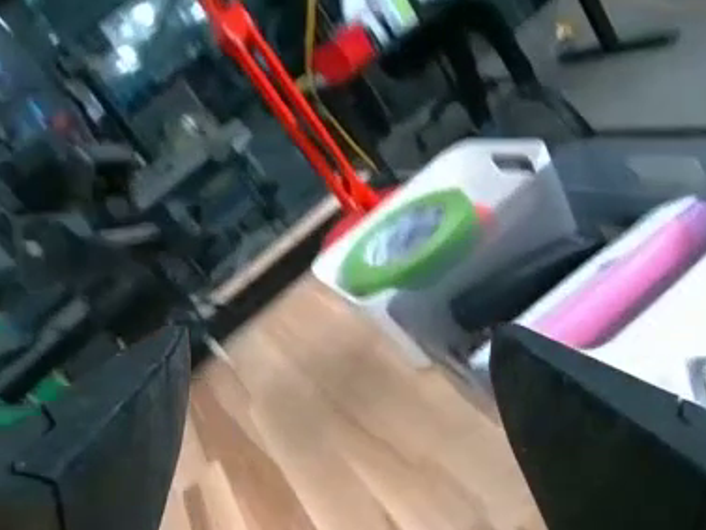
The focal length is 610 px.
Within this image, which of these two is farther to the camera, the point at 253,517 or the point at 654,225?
the point at 253,517

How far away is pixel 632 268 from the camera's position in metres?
0.360

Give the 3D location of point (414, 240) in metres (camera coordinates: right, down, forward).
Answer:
(0.047, -0.020, 0.490)

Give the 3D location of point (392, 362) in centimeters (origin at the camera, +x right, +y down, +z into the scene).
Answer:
(3.1, 8.2, 52.2)

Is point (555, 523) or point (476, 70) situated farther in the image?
point (476, 70)

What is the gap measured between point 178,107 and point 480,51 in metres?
1.917

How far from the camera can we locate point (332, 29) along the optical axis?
3061 mm

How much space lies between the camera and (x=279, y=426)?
54.0 centimetres

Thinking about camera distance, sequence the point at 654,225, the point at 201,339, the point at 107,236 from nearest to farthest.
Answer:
1. the point at 654,225
2. the point at 107,236
3. the point at 201,339

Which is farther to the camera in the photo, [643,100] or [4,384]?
[643,100]

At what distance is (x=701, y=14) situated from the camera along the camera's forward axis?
10.488ft

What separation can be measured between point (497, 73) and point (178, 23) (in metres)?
2.029

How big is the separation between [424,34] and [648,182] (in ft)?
9.665

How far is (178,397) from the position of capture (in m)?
0.095

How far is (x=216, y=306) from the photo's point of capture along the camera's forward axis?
831 millimetres

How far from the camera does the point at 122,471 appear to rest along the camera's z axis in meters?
0.072

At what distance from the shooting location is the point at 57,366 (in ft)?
3.637

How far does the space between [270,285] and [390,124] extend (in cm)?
339.0

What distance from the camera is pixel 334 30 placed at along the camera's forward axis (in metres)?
2.794

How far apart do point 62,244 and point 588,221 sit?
42.6 centimetres

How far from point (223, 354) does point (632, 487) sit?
695 mm

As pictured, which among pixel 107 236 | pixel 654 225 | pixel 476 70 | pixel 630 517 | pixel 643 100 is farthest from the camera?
pixel 476 70

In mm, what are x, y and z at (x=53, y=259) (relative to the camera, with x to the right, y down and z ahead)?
(-254, -5, 488)
